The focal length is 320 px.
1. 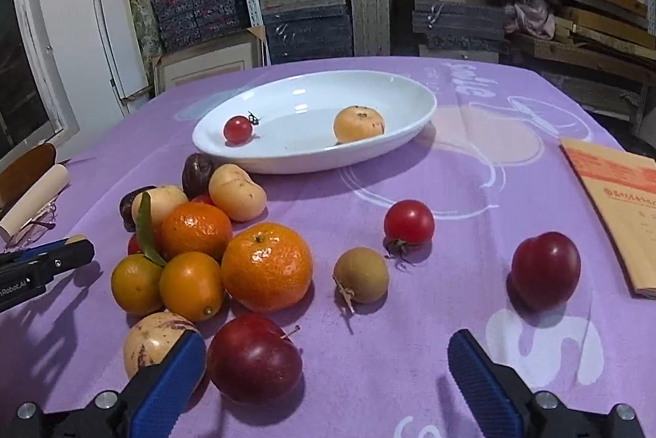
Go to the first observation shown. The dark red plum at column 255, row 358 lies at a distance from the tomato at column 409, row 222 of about 111 millimetres.
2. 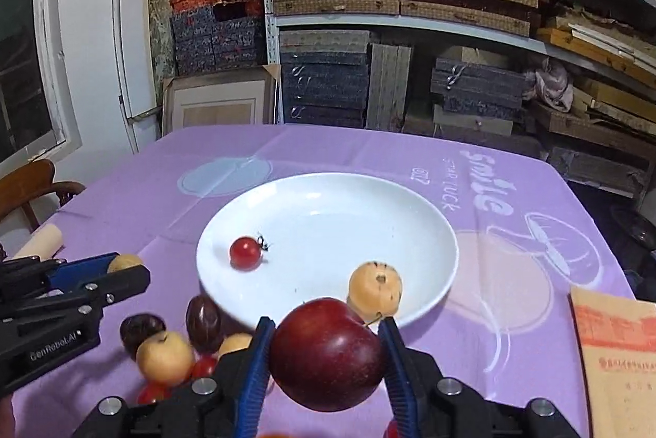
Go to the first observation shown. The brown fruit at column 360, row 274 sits 157 millimetres from the camera.
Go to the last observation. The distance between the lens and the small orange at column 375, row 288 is 249 millimetres.
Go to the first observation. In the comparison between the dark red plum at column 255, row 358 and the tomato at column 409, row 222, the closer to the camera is the dark red plum.
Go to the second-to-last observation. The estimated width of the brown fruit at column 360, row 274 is 27 millimetres.
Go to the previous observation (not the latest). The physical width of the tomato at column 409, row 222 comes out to 30 millimetres.
